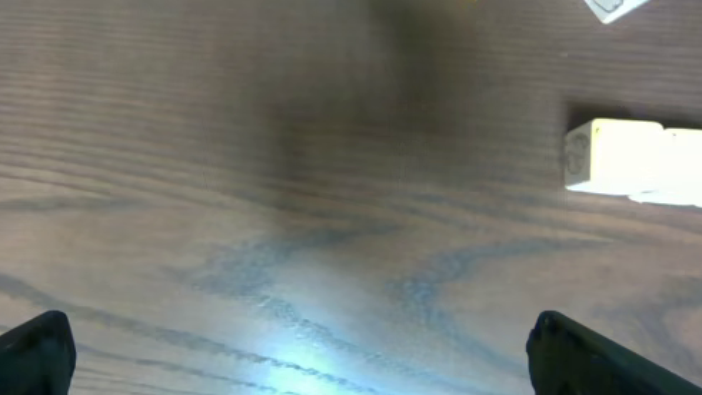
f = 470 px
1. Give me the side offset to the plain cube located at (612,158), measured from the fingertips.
Right by 5.6 in.
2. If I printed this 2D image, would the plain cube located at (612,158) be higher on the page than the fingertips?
Yes.
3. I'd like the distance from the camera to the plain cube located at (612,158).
About 8.1 in.
